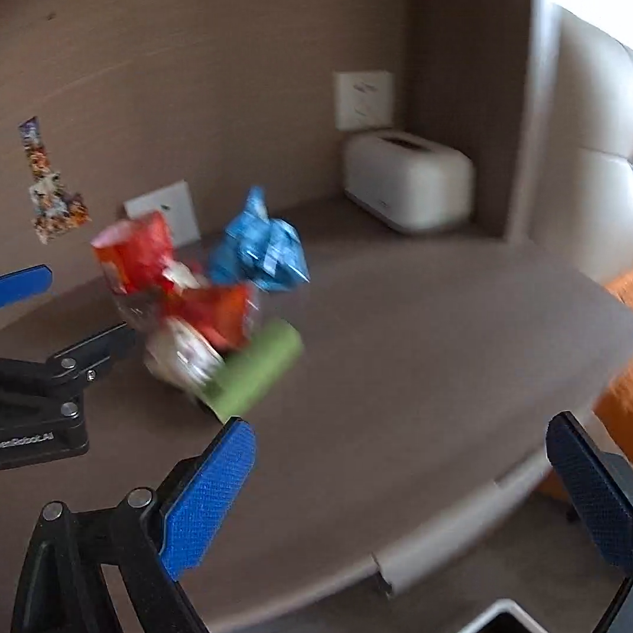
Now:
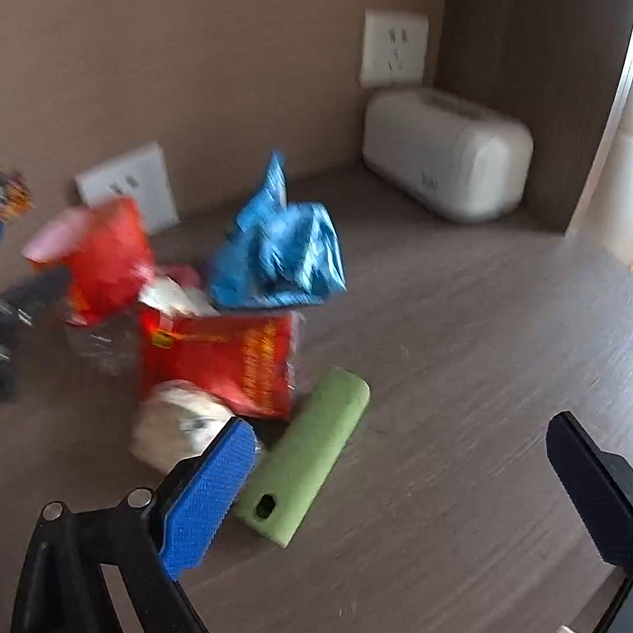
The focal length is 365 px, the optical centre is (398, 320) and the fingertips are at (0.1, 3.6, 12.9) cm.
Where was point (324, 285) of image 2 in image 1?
[288, 276]
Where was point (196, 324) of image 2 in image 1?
[196, 291]
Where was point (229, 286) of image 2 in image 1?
[223, 274]
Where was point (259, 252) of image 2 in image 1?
[239, 249]
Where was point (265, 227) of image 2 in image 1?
[243, 233]
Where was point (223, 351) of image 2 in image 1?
[209, 307]
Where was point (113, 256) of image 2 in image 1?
[148, 248]
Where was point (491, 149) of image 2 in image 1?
[428, 175]
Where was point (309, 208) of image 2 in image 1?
[278, 222]
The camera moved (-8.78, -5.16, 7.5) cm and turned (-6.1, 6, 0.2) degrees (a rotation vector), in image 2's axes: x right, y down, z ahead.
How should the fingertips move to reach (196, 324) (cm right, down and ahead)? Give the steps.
Match in image 1: (196, 291)
Lens distortion: too large to triangulate
Estimated depth: about 16.6 cm
Right of the camera: about -10.4 cm
Down from the camera: about 0.2 cm
Offset = (right, down, depth) - fingertips = (-10.4, 0.2, 16.6) - (0.1, 3.6, 12.9) = (-10.5, -3.4, 3.7) cm
If I closed now, would that point be between the fingertips? no
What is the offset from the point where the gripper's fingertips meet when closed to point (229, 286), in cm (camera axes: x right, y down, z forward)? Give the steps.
Match in image 1: (223, 274)
Lens distortion: too large to triangulate
Estimated depth: about 19.8 cm
Right of the camera: about -10.0 cm
Down from the camera: about -2.0 cm
Offset = (right, down, depth) - fingertips = (-10.0, -2.0, 19.8) - (0.1, 3.6, 12.9) = (-10.1, -5.6, 6.9) cm
If I closed now, would that point be between the fingertips? no
